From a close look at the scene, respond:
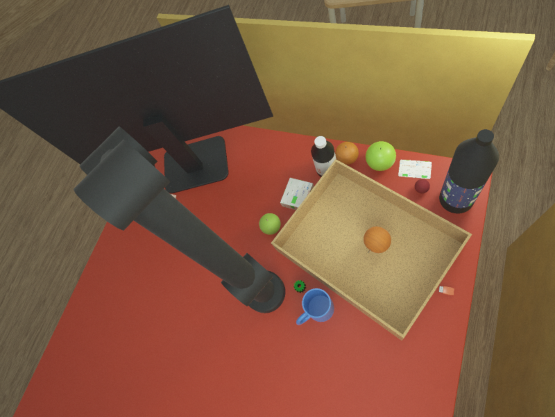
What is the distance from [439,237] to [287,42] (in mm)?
750

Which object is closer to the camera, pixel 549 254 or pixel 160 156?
pixel 549 254

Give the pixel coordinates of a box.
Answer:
[295,193]

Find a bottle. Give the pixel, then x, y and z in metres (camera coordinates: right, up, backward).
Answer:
(322,155), at (0.124, 0.144, -1.053)

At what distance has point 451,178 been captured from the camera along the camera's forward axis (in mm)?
909

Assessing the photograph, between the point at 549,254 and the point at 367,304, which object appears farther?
the point at 549,254

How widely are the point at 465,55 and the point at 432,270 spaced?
0.591m

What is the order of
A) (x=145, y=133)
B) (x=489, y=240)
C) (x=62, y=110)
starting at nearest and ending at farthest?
(x=62, y=110)
(x=145, y=133)
(x=489, y=240)

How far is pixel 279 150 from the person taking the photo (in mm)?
1238

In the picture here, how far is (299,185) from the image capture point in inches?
44.93

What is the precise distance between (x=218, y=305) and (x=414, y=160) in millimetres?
696

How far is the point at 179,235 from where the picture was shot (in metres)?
0.621

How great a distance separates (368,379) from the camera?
0.932 metres

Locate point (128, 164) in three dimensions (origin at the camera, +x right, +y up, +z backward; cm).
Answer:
(-19.1, 5.7, -49.7)

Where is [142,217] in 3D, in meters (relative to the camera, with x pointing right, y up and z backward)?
(-0.193, -0.013, -0.554)

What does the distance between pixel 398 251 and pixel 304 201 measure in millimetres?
282

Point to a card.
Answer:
(415,169)

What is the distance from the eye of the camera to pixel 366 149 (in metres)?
1.168

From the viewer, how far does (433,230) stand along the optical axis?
3.373ft

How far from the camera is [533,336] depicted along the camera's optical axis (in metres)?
1.100
